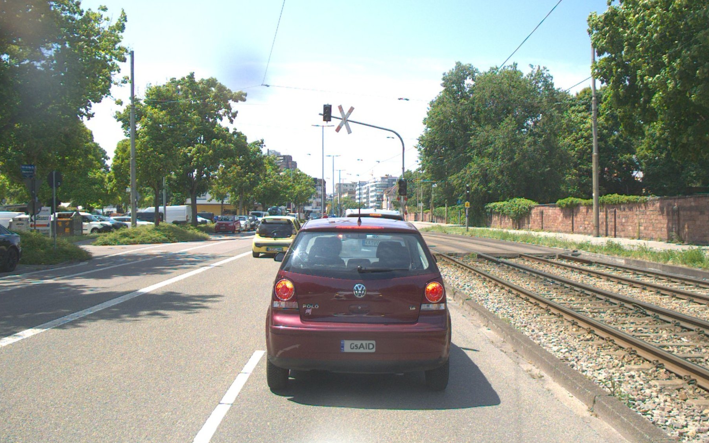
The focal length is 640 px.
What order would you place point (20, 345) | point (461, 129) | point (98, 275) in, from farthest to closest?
point (461, 129) → point (98, 275) → point (20, 345)

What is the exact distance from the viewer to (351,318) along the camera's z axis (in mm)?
5042

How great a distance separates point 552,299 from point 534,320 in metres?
2.64

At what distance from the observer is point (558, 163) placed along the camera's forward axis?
74.8 meters

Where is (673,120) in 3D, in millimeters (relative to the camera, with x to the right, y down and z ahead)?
(12600, -3780, 24889)

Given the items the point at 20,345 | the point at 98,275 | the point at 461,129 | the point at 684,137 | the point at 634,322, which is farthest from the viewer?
the point at 461,129

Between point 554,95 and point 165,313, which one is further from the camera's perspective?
point 554,95

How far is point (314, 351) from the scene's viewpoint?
5147mm

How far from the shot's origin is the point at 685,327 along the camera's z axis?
9104 millimetres

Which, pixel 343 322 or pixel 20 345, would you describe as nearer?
pixel 343 322

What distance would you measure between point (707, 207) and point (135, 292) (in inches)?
922

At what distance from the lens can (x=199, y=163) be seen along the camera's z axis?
49.1 metres

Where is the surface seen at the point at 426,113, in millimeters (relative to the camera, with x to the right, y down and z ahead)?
(8759, -12491, 76715)

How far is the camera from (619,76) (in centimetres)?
2663

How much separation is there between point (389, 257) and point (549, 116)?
70.4m

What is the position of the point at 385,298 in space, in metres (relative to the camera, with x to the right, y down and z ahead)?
(0.25, 0.60, 5.14)

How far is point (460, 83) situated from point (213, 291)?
66.0 metres

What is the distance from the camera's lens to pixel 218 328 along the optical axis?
849cm

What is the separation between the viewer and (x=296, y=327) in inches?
207

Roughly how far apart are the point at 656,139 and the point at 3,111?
990 inches

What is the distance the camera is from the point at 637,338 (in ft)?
24.5

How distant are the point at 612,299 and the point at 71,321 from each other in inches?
361

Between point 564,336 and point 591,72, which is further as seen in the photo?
point 591,72
